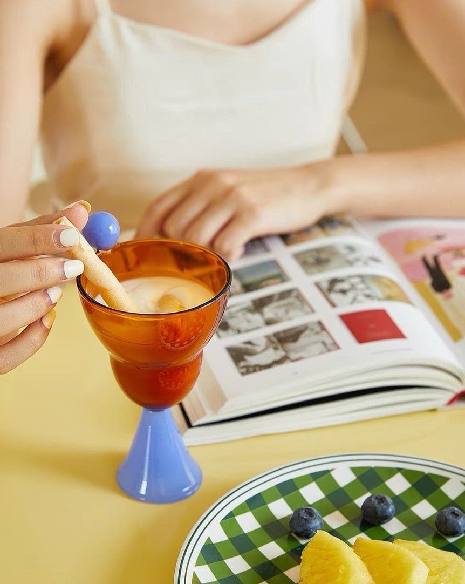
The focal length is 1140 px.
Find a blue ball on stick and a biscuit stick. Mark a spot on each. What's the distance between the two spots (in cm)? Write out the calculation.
Blue ball on stick: pixel (101, 230), depth ≈ 65.2 cm
Biscuit stick: pixel (99, 273), depth ≈ 62.7 cm
Difference across the image ≈ 2.5 cm
Depth difference = 65.2 − 62.7 = 2.5 cm
Straight-line distance = √(difference across the image² + depth difference²) = √(2.5² + 2.5²) = 3.5 cm
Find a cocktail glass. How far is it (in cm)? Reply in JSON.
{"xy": [159, 358], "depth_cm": 64.2}
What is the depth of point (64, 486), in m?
0.697
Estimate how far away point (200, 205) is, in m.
0.937
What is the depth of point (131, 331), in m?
0.625
